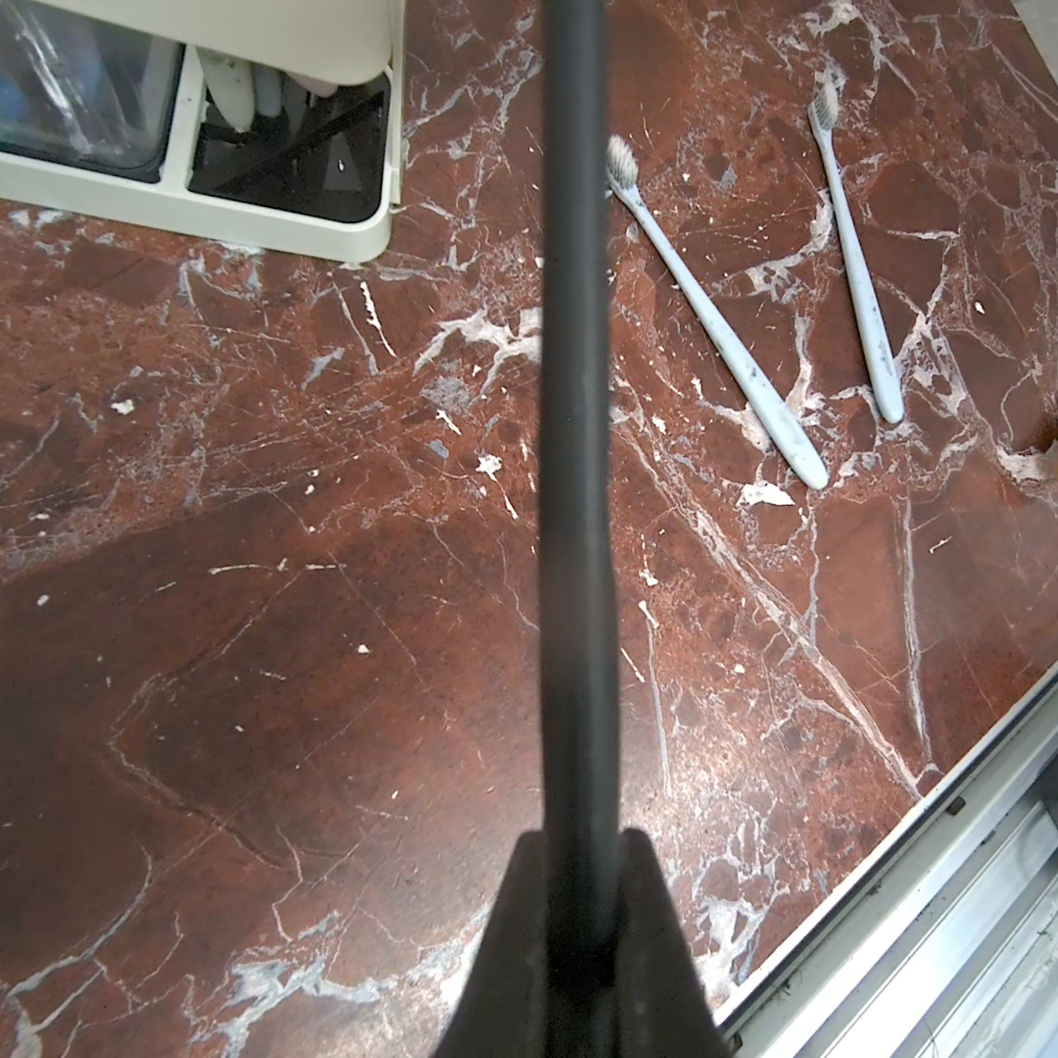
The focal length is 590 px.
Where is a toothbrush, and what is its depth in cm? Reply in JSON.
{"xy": [822, 112], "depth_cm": 33.9}
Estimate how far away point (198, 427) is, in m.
0.213
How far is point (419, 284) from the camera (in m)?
0.250
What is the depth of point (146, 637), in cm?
19.6
